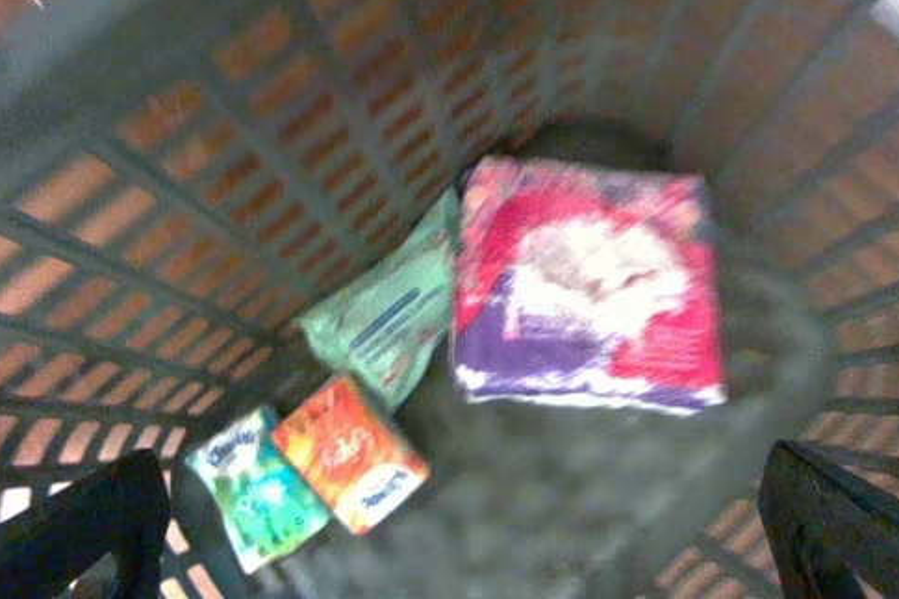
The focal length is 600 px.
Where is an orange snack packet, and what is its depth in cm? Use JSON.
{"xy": [358, 462], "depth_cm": 32.1}
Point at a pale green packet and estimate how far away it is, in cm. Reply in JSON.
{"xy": [271, 507], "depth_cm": 32.1}
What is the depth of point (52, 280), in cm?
20.3
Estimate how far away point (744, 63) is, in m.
0.269
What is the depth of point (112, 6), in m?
0.151
